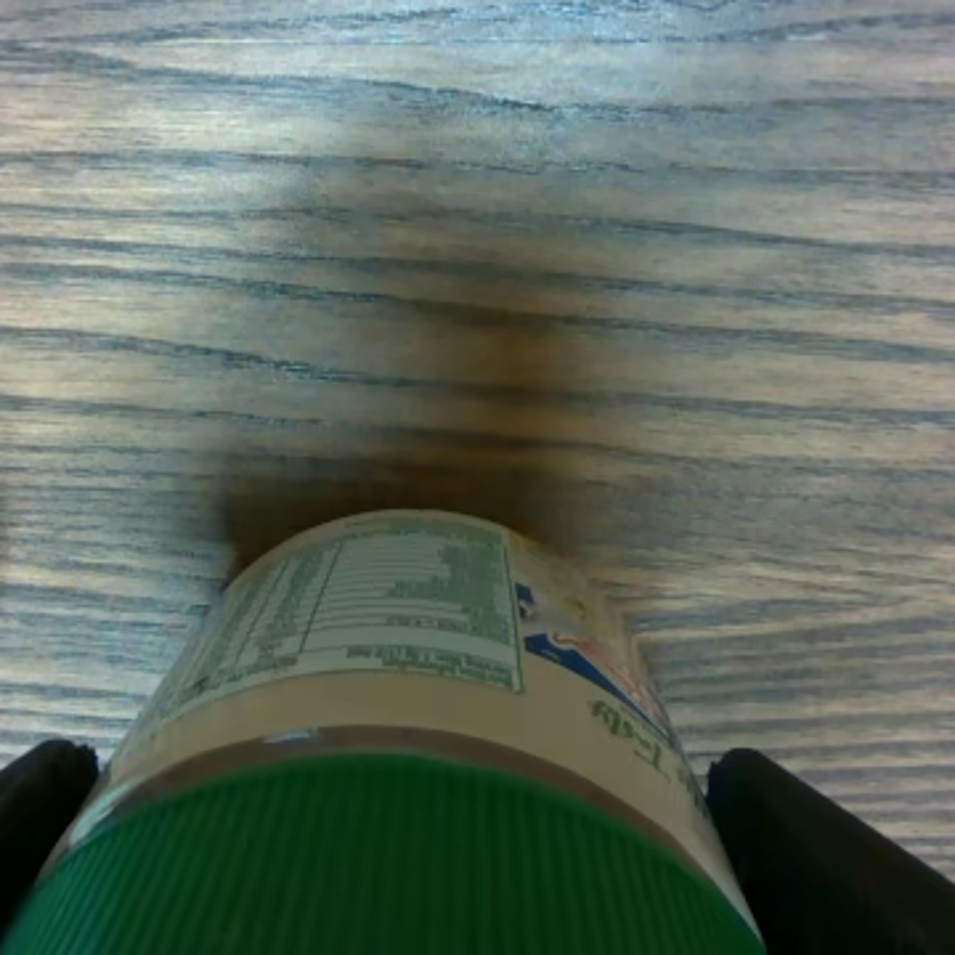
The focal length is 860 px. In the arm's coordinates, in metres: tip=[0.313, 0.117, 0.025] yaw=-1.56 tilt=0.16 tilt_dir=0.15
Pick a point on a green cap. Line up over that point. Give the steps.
Green cap: pixel (324, 852)
Where the gripper would land: (414, 651)
Gap right in the picture ≈ -0.005 m
Gap up in the picture ≈ 0.019 m (measured parallel to the ground, though from here the point appears below the landing spot)
Picture right, in the arm's axes = (cos(yaw), sin(yaw)) = (cos(-1.56), sin(-1.56)) = (0.011, -1.000)
Picture up, in the arm's axes = (-sin(yaw), cos(yaw)) = (1.000, 0.011)
Move = gap right * picture right + gap up * picture up = -0.005 * (0.011, -1.000) + 0.019 * (1.000, 0.011) = (0.019, 0.005) m
Goal = tip + move = (0.313, 0.117) + (0.019, 0.005) = (0.332, 0.122) m
Length of the move = sqrt(0.019^2 + 0.005^2) = 0.01965 m
Lined up before the move (within 0.02 m)? 0.01965 < 0.02, so yes
